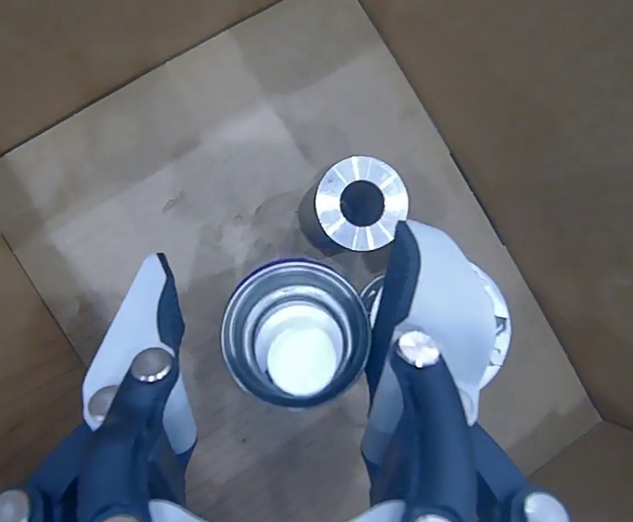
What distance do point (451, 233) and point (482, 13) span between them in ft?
0.360

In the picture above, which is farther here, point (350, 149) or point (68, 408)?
point (350, 149)

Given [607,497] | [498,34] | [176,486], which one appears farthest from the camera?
[607,497]

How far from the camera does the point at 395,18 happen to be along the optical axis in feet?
0.668

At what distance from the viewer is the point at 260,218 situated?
0.217 meters

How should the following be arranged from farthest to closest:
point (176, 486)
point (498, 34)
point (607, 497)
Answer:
point (607, 497) > point (498, 34) > point (176, 486)

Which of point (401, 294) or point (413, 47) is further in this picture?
point (413, 47)

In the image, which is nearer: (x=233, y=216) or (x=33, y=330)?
(x=33, y=330)

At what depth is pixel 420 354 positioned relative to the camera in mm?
88

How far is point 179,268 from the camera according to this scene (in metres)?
0.211

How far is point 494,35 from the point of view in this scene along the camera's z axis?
0.160 metres

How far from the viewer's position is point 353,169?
172 millimetres

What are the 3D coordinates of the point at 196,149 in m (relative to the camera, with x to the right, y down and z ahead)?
(-0.062, -0.053, 0.211)

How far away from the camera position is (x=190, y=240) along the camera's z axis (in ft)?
0.694

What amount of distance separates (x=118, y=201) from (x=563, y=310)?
23.2 cm

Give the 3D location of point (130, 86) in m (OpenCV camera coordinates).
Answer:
(-0.094, -0.085, 0.205)

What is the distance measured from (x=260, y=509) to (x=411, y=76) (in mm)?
232

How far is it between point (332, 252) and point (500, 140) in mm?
93

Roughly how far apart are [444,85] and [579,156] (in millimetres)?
72

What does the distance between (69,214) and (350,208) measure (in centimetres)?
13.5

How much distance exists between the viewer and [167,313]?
0.108 meters

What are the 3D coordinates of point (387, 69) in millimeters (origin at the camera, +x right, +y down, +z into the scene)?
(36, -100, 225)

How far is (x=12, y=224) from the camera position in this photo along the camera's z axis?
19.7 cm
